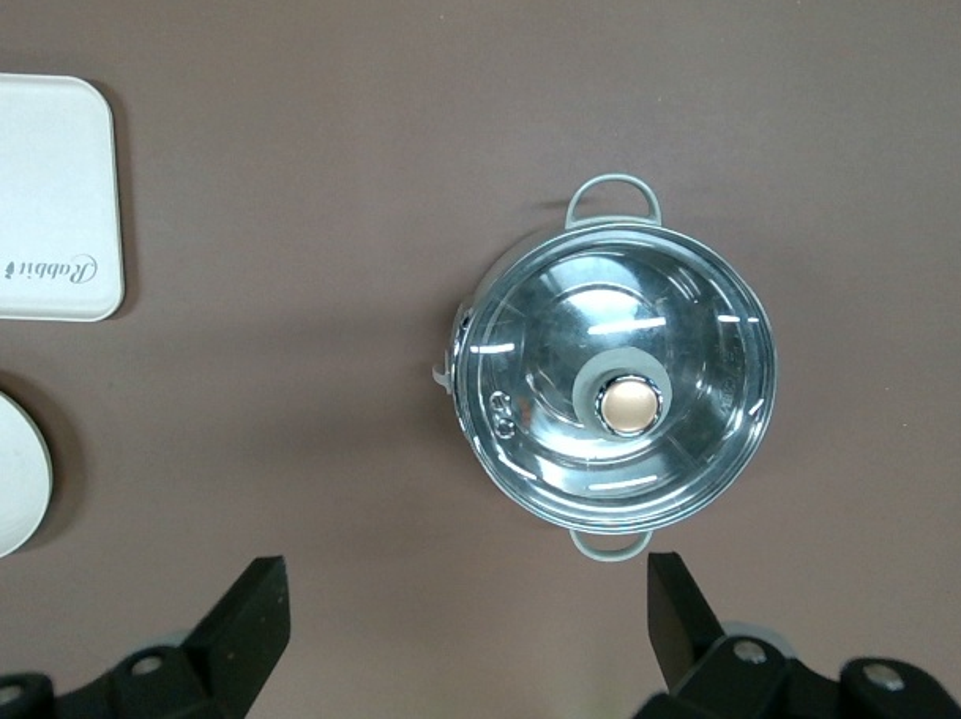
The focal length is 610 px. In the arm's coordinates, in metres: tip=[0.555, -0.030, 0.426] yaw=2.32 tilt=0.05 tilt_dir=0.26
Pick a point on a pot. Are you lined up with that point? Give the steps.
Pot: at (608, 376)
Where the gripper would land: (502, 346)
Error right in the image: about 0.076 m
Error up in the image: about -0.005 m
Image right, in the arm's axes = (cos(yaw), sin(yaw)) = (cos(2.32), sin(2.32)) = (-0.681, 0.732)
Image up, in the arm's axes = (-sin(yaw), cos(yaw)) = (-0.732, -0.681)
Move = error right * image right + error up * image up = 0.076 * (-0.681, 0.732) + (-0.005) * (-0.732, -0.681) = (-0.048, 0.059) m
Target = tip + move = (0.555, -0.030) + (-0.048, 0.059) = (0.507, 0.029) m
Length of the move = sqrt((-0.048)^2 + 0.059^2) = 0.076 m
Lined up (within 0.02 m)? 0.076 >= 0.02, so no
